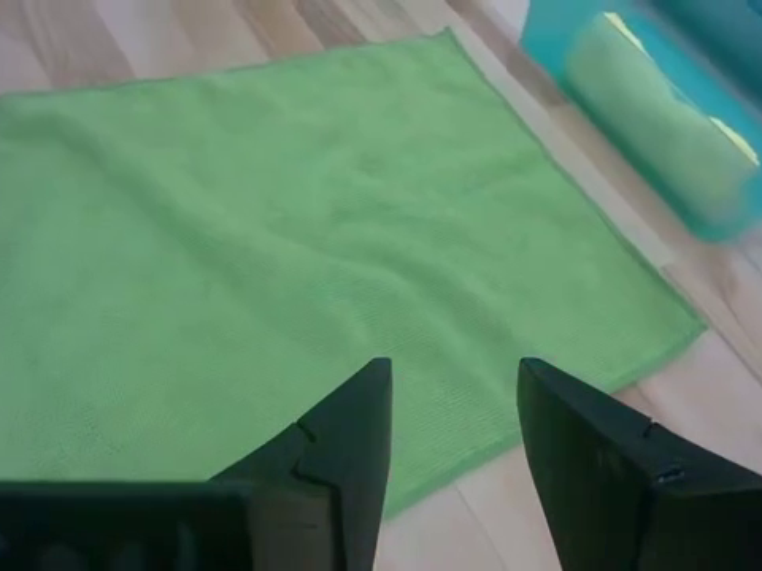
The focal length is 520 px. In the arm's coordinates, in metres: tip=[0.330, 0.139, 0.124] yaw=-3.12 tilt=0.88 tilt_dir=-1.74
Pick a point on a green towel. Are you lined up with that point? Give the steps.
Green towel: at (188, 238)
Spot straight below the gripper: (358, 478)
Offset right in the image ≈ -0.098 m
Offset up in the image ≈ 0.121 m
Image right, in the arm's axes = (cos(yaw), sin(yaw)) = (cos(-3.12), sin(-3.12)) = (-1.000, -0.022)
Image up, in the arm's axes = (-sin(yaw), cos(yaw)) = (0.022, -1.000)
Move = offset right · image right + offset up · image up = -0.098 · (-1.000, -0.022) + 0.121 · (0.022, -1.000) = (0.101, -0.119) m
New position = tip + move = (0.330, 0.139) + (0.101, -0.119) = (0.431, 0.020) m
Distance to move = √(0.101² + (-0.119)²) = 0.156 m
Lined up (within 0.02 m)? 0.156 ≥ 0.02, so no
